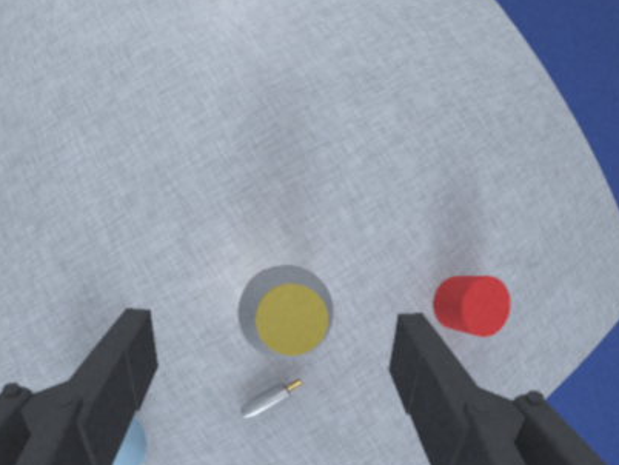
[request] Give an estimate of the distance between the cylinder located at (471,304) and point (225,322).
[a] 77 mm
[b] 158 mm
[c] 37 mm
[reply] b
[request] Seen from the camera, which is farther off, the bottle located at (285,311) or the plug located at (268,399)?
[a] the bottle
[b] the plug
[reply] b
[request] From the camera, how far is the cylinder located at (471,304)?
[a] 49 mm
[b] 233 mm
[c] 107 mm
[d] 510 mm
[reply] b
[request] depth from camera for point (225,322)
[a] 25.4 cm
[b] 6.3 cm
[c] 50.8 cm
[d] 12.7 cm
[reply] a
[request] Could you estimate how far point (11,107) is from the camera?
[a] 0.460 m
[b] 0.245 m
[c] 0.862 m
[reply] b
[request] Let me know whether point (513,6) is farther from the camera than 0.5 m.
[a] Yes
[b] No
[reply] a
